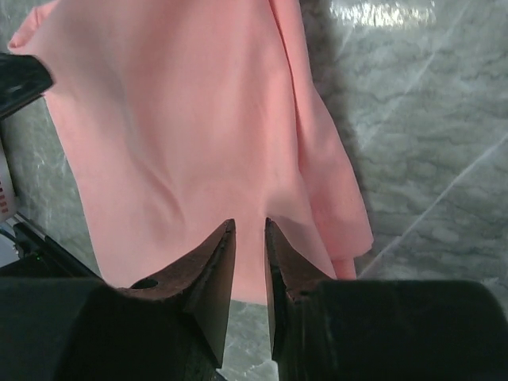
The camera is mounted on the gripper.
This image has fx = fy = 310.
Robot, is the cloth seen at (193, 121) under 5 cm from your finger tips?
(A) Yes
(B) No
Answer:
B
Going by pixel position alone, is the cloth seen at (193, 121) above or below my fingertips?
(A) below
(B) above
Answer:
B
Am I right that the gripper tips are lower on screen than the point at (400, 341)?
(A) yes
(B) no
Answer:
B
